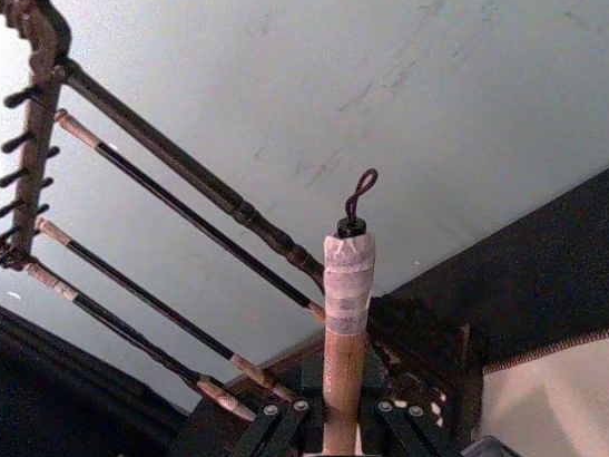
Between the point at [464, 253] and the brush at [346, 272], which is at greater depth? The point at [464, 253].
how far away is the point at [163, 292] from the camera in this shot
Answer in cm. Around 72.0 centimetres.
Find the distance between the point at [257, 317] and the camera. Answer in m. Around 0.670 metres.
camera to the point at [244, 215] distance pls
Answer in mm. 253 millimetres or so.
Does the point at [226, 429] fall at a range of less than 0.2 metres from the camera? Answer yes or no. No
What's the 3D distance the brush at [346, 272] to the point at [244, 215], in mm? Somewhere around 141 millimetres.
